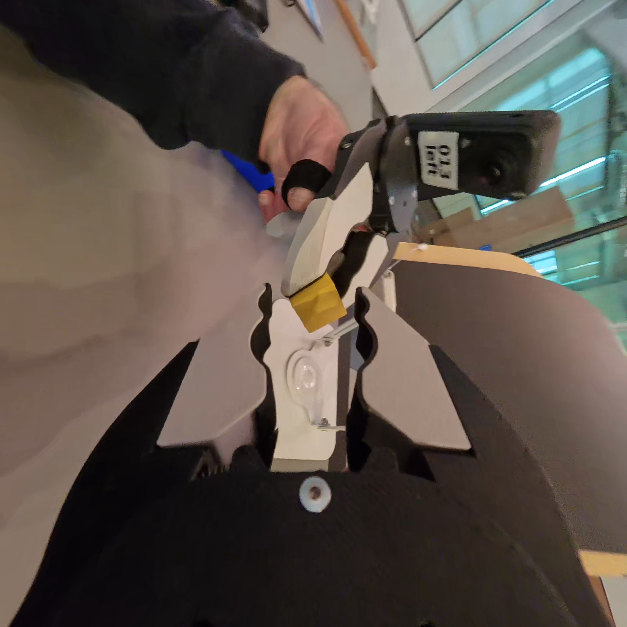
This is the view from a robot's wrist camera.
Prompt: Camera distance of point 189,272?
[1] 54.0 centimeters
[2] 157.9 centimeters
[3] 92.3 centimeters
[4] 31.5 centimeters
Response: [4] 31.5 centimeters

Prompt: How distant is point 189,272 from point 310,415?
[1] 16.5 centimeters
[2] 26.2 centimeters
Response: [2] 26.2 centimeters

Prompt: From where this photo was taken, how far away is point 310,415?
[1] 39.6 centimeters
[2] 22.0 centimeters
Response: [1] 39.6 centimeters

